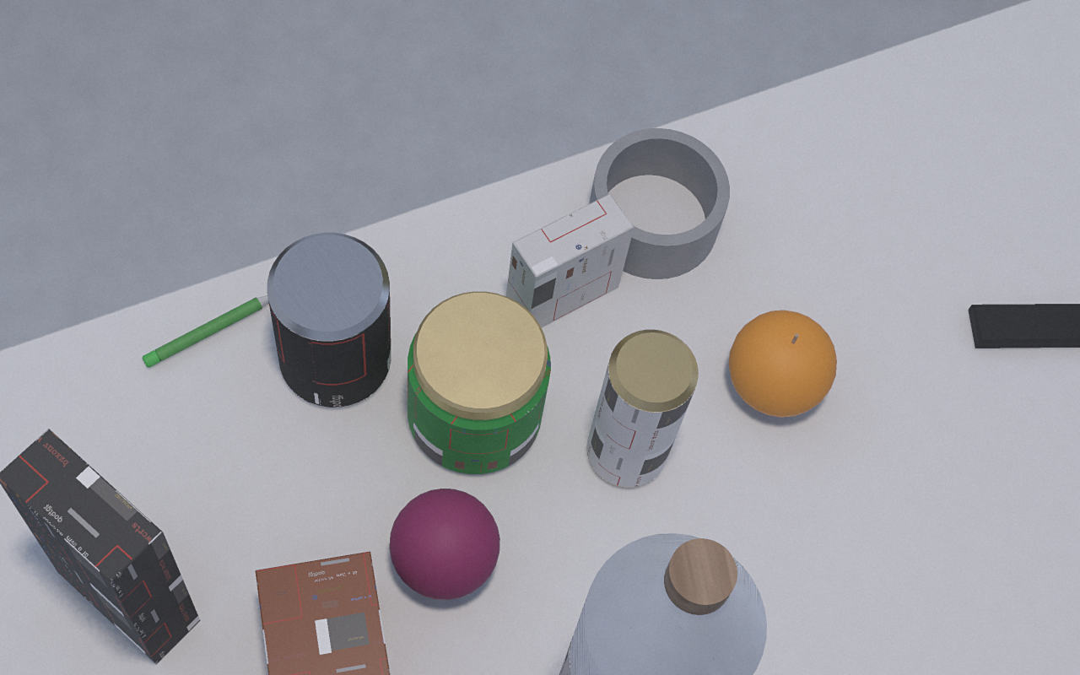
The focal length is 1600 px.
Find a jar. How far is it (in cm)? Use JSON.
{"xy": [477, 382], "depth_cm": 95.6}
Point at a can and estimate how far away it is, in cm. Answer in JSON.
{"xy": [641, 407], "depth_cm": 92.4}
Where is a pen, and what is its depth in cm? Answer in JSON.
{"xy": [204, 331], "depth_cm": 105.8}
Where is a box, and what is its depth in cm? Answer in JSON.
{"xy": [570, 261], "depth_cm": 101.7}
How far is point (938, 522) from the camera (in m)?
1.048
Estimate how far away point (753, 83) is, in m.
2.084
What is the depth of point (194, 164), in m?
1.969
